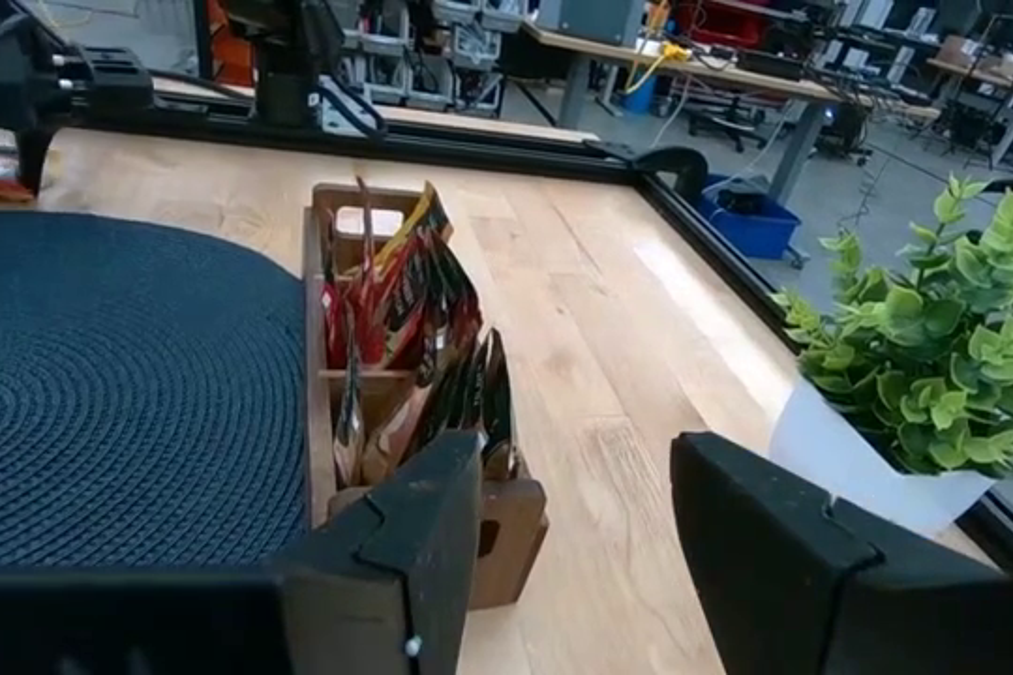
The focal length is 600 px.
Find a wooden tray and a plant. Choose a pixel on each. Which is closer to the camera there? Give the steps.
Wooden tray: at (516, 499), depth ≈ 19.1 cm
Plant: at (937, 355), depth ≈ 22.0 cm
Compare the depths: 19.1 < 22.0
Answer: wooden tray
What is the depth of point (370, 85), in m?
2.007
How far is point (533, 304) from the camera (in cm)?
42.0
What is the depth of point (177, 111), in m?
0.521
